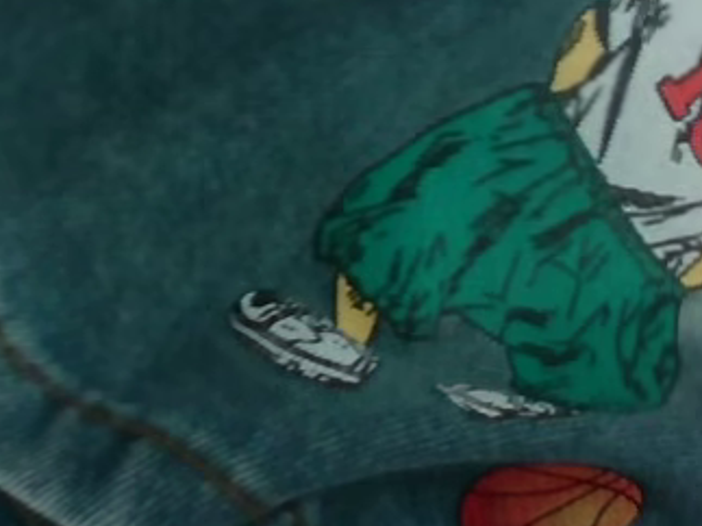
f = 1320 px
> How far is the surface at [64, 155] from me, looking through this camera?
A: 29.2 centimeters B: 18.8 centimeters C: 12.1 centimeters
B
> Of the surface at [683, 366] and the surface at [24, 22], which sits deeper in the scene?
A: the surface at [683, 366] B: the surface at [24, 22]
A
> What's the length of the vector from the surface at [264, 98] to the surface at [594, 198]?
A: 10.6 centimeters B: 6.6 centimeters
B
> depth of the surface at [235, 233]
A: 74.1 centimeters B: 38.4 centimeters C: 19.9 centimeters
C
> distance camera the surface at [264, 98]
A: 10.4 centimeters B: 39.9 centimeters C: 20.4 centimeters D: 77.9 centimeters
C
> The surface at [348, 9] is how far from the camera?
A: 36.9 centimeters B: 21.4 centimeters C: 63.5 centimeters D: 12.5 centimeters
B
> How far is the surface at [594, 198] from where the picture was taken?
A: 23.7 centimeters B: 13.8 centimeters
A
